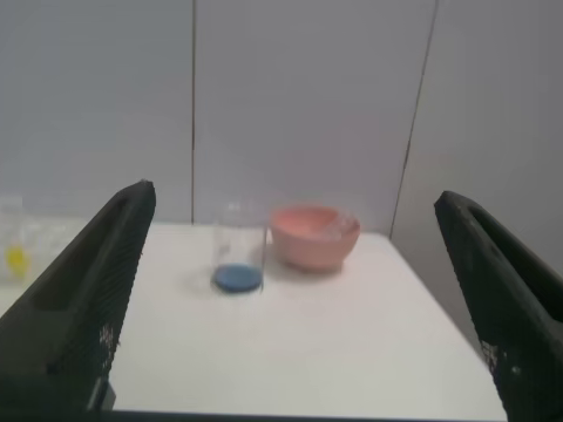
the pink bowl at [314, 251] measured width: 12.7 centimeters.
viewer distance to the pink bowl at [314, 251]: 56.0 centimeters.
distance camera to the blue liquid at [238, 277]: 53.2 centimeters.
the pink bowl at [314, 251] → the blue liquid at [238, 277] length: 11.8 centimeters.
